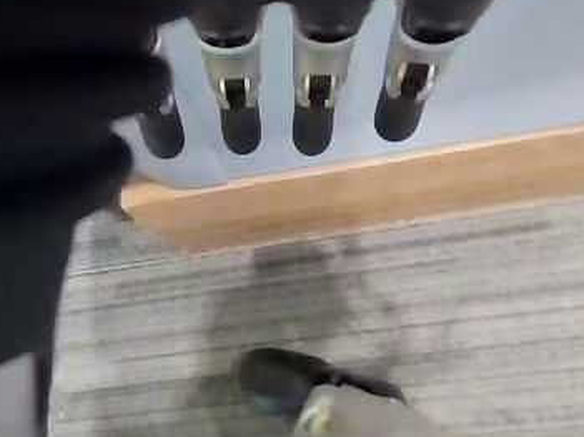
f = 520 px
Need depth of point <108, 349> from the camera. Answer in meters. 0.61 meters.
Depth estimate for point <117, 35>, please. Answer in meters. 0.06 meters.
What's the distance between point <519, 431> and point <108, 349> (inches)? 17 inches.
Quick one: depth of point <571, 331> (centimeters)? 56 centimeters.
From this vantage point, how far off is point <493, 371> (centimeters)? 56 centimeters.
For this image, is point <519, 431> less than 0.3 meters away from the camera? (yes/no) No.
